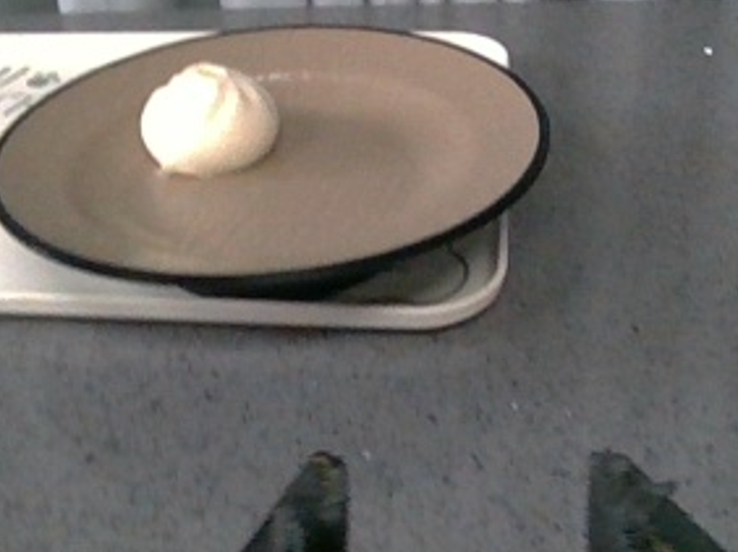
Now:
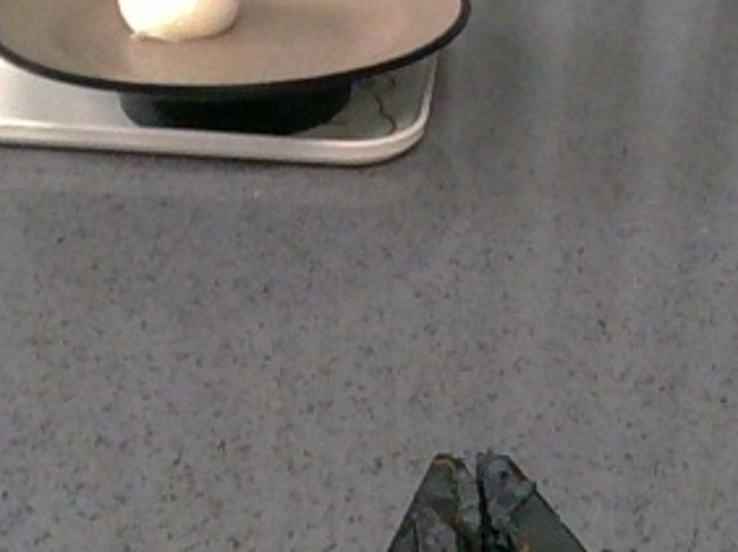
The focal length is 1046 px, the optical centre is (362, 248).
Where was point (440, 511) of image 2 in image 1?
on the gripper
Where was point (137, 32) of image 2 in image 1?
[164, 167]
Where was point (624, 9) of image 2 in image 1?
[706, 78]
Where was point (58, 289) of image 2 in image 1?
[90, 538]
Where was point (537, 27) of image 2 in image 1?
[612, 109]
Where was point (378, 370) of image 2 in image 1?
out of view
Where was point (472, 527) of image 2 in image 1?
on the gripper
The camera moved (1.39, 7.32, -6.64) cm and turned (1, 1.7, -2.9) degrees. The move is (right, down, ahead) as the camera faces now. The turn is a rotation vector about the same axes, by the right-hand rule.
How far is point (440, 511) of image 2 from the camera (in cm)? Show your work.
Same point in image 1: it moves with the camera, so can't triangulate
Depth ≈ 8.7 cm
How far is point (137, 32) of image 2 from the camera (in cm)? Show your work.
Same point in image 1: (164, 167)
Lens distortion: small
With the camera's turn undone = (164, 167) rotated by (-1, -1.7, 2.9) degrees = (136, 174)
Parallax in y = 174 - 32 = 142 px
Pixels from centre = 174 - 248 = -74 px
Depth = (focal length * move down - pixels from centre * move ahead) / parallax = (1046 * 7.32 - (-74) * (-6.64)) / 142 = (7656.72 - 491.36) / 142 = 7165.36 / 142 = 50.5 cm
